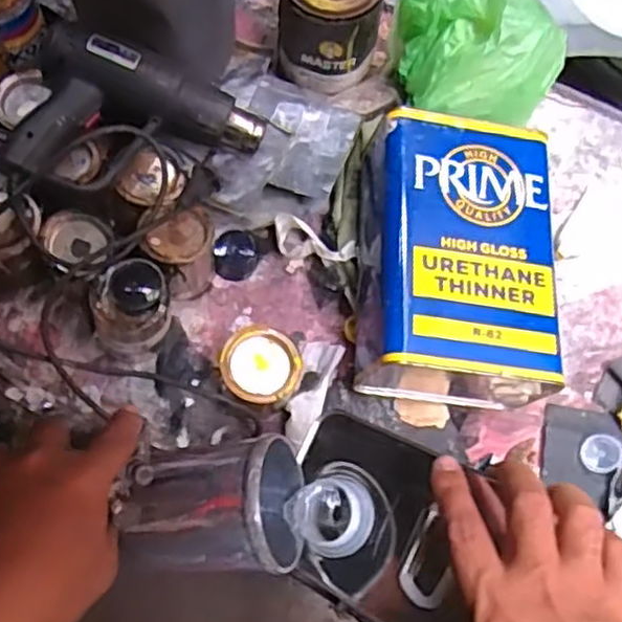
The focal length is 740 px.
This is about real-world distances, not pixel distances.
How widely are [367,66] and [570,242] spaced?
0.964ft

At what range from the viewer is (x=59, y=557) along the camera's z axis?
330 millimetres

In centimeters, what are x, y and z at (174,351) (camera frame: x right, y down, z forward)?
(-13.6, 4.0, 72.9)

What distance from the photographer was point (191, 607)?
3.912 ft

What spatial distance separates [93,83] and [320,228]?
0.885 feet

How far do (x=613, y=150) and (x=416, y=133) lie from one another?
286mm

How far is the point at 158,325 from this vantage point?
0.68m

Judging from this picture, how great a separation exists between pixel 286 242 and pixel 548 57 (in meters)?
0.31

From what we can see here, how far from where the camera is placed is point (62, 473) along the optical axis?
354mm

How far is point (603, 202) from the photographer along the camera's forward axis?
82.5 cm

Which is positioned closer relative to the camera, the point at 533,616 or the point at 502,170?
the point at 533,616

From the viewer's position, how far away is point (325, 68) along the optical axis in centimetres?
78.4

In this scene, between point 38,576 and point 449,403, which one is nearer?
point 38,576

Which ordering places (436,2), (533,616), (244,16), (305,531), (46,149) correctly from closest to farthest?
(533,616) < (305,531) < (46,149) < (436,2) < (244,16)

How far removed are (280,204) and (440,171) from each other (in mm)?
186

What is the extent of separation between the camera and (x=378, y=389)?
0.71 m

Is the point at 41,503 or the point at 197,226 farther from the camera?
the point at 197,226

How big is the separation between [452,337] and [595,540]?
0.27 m

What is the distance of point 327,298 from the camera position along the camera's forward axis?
2.496 feet

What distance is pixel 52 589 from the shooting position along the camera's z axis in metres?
0.32

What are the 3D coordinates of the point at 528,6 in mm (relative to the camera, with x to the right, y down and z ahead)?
(209, -293, 727)

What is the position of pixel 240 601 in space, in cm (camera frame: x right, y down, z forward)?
(-11.6, 47.7, 120.2)

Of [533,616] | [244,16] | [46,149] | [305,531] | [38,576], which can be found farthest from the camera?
[244,16]
